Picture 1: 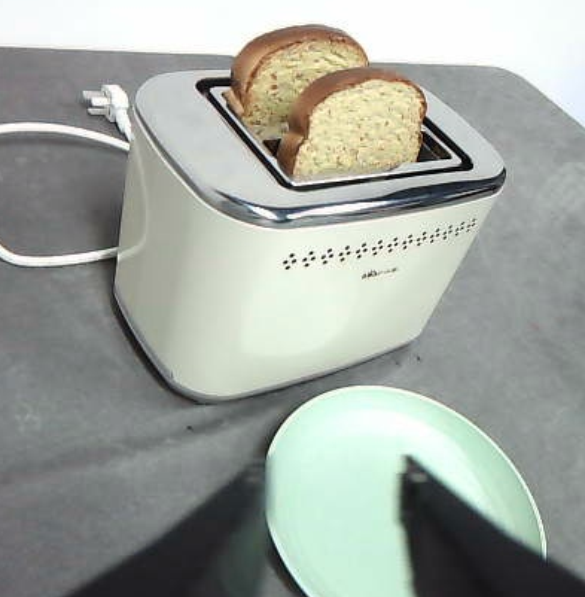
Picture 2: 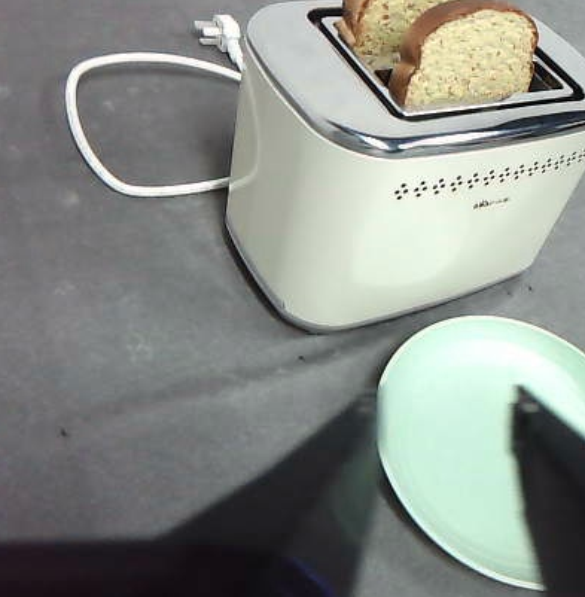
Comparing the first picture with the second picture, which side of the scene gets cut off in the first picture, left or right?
Left.

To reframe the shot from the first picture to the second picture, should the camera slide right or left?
Left.

